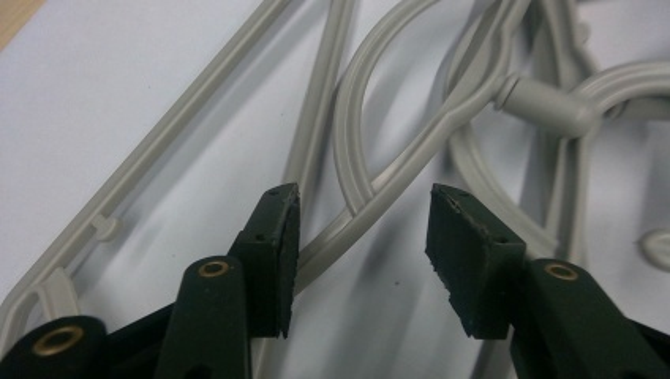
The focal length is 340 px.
- Estimate the distance between the camera and point column 610, row 120.
- Point column 610, row 120 lies at roughly 132 mm from the camera.
- Point column 191, row 168 is how far from the camera?
- Point column 191, row 168 sits 153 mm from the camera.
- How far into the scene is point column 57, row 63, counting from the camera?
- From the lens, point column 57, row 63 is about 187 mm away.
